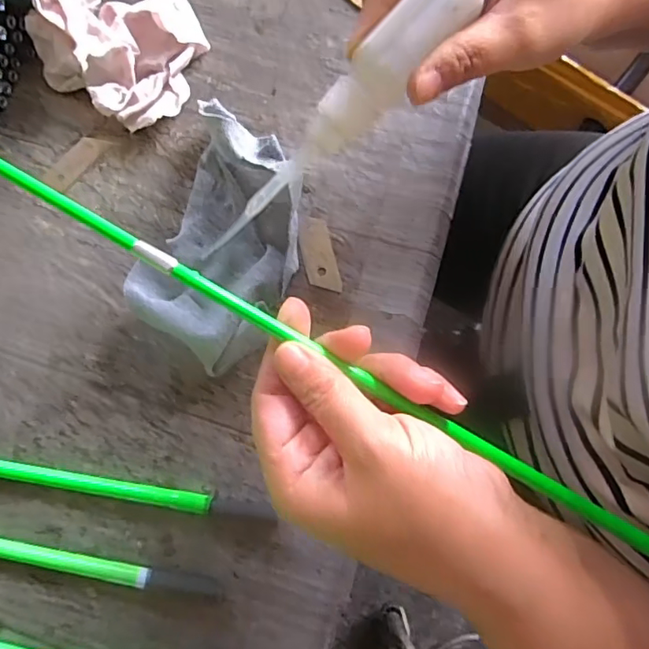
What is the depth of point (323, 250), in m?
0.31
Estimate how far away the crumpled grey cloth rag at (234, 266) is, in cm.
29.6
